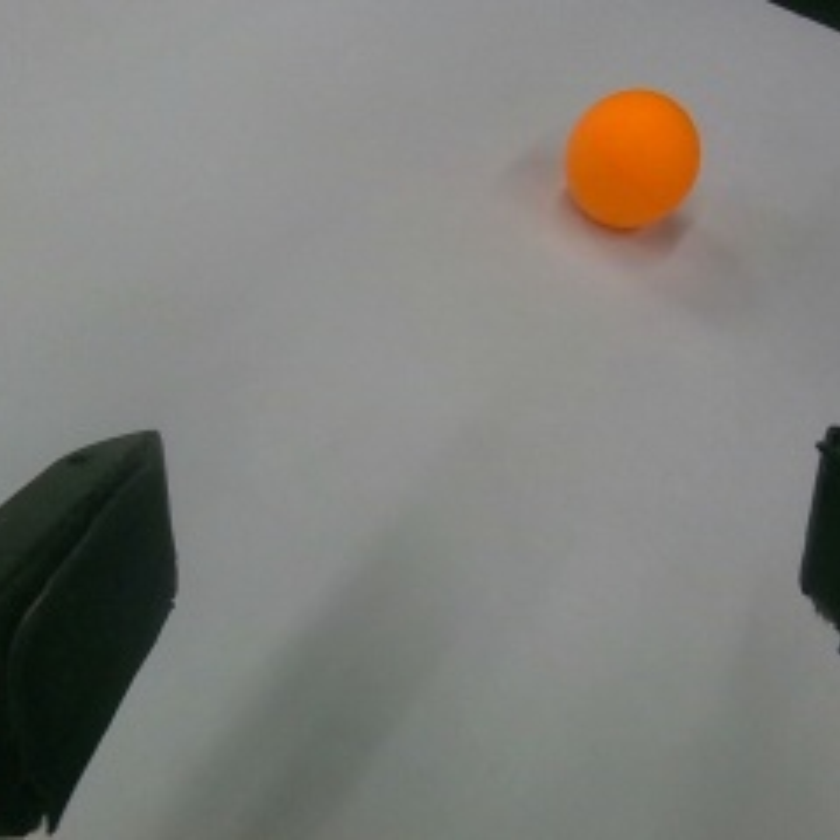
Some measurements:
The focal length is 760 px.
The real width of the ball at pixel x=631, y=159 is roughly 3.8cm.
